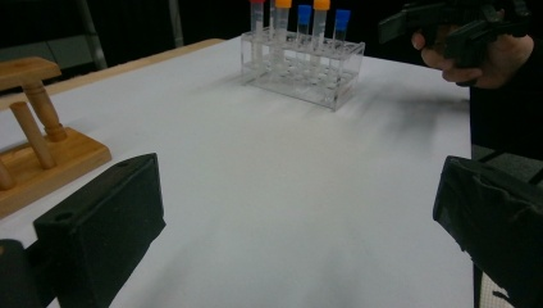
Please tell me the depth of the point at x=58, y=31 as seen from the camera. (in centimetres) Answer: 166.3
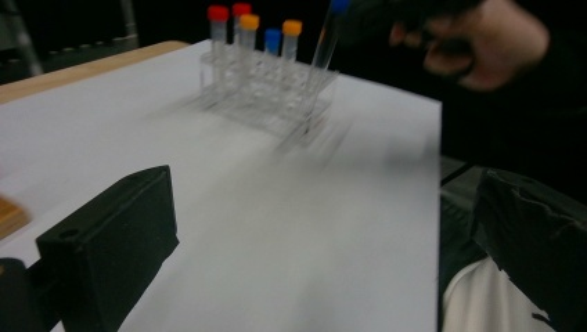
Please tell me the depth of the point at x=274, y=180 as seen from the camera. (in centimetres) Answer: 30.8
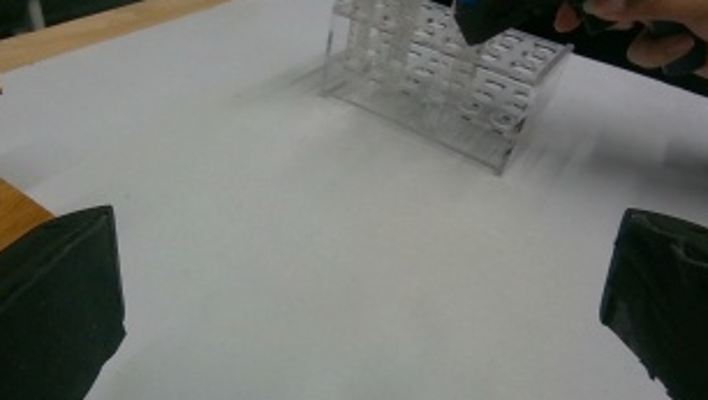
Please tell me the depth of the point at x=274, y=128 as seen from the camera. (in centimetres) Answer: 35.3
